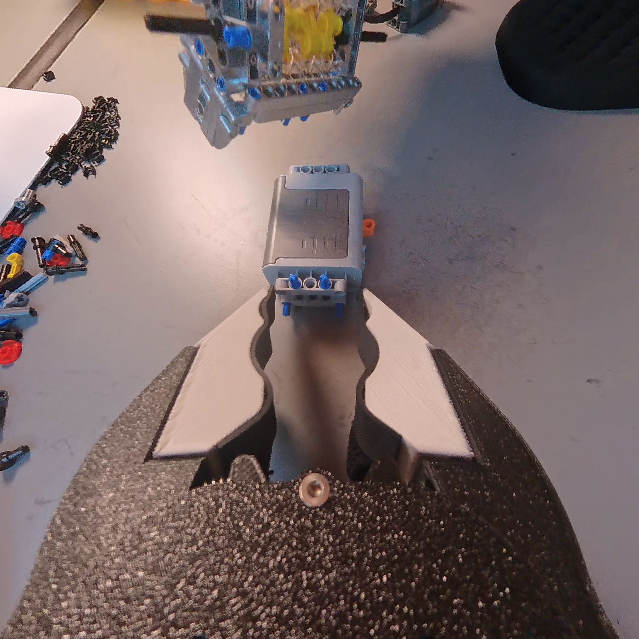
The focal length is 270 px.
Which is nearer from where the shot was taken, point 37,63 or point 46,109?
point 46,109

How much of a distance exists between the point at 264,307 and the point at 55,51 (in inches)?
16.31

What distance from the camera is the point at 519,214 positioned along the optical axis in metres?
0.178

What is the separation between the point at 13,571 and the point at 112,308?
143mm

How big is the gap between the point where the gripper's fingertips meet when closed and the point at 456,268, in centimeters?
9.0

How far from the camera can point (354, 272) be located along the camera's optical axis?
14.3 cm

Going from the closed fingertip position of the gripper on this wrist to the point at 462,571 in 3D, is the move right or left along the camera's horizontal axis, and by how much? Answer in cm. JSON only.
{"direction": "right", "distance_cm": 2.2}

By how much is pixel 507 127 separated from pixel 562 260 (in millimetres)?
115

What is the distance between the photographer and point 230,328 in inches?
4.06

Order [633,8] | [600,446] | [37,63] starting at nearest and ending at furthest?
[600,446]
[633,8]
[37,63]

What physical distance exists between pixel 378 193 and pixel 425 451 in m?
0.179

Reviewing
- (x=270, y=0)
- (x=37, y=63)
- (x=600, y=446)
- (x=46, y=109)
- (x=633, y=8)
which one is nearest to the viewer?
(x=270, y=0)

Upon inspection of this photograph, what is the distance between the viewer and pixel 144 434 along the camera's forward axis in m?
0.066

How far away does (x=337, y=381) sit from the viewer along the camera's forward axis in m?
0.153

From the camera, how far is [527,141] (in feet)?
0.646

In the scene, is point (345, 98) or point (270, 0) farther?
point (345, 98)

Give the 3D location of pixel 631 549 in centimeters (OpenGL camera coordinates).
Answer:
(13.9, -10.2, -11.9)

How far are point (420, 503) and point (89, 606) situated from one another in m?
0.054

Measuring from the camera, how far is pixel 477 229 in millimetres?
177

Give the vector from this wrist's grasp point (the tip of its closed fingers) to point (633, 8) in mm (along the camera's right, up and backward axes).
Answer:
(237, 221, -50)

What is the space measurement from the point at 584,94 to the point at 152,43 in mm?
390

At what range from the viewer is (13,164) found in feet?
0.745

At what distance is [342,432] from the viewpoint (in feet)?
0.474

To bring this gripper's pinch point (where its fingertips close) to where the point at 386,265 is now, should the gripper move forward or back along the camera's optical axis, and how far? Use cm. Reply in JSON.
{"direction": "forward", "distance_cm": 2.2}

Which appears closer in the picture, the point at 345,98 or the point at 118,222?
the point at 345,98

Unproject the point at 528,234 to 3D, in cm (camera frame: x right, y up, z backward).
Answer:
(13.5, 5.5, -17.3)

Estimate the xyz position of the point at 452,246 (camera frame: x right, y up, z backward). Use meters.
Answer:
(0.087, 0.048, -0.175)
